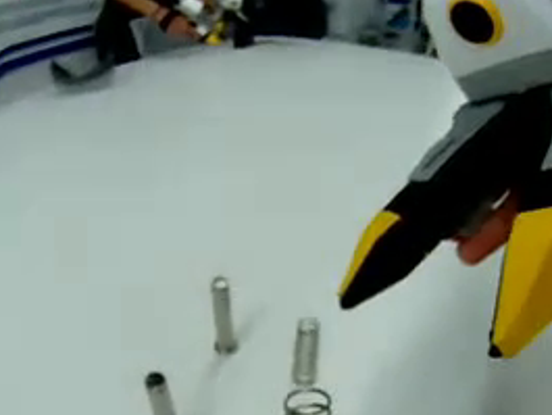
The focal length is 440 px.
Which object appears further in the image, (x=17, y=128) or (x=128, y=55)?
(x=128, y=55)

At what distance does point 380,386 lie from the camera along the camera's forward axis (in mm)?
265

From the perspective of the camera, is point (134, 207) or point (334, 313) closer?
point (334, 313)

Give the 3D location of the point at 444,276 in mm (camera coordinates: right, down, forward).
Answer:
(151, 58, 371)

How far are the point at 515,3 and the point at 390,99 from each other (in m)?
0.804

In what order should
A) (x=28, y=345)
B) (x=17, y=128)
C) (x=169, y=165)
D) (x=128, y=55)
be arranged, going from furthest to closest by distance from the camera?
(x=128, y=55)
(x=17, y=128)
(x=169, y=165)
(x=28, y=345)

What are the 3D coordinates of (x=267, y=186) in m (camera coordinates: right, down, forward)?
(-0.010, -0.025, 0.517)

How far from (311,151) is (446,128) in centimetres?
30.9

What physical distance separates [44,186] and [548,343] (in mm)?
596

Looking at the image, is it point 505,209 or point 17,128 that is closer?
point 505,209

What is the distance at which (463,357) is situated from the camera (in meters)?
0.287

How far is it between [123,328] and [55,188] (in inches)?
11.86

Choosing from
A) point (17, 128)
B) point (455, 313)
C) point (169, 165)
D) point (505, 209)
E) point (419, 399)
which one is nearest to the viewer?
point (505, 209)

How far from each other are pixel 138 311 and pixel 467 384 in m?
0.252

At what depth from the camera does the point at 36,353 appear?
0.283 metres

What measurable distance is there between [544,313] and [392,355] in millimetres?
197

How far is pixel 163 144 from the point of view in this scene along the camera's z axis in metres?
0.643

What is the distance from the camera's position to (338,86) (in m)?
0.993

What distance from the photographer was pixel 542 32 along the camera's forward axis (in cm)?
15.2

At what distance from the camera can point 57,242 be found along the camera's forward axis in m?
0.413

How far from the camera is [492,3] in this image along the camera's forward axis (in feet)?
0.526

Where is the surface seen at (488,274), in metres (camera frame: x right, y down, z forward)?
(0.199, 0.056, 0.377)

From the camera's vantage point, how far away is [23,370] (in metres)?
0.268
